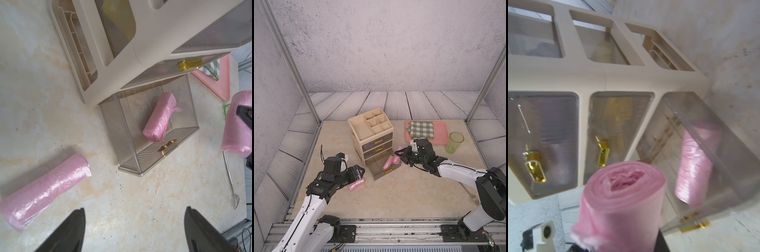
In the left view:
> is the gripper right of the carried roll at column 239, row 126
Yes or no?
no
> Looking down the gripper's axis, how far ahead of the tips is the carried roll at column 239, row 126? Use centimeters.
12.5 cm
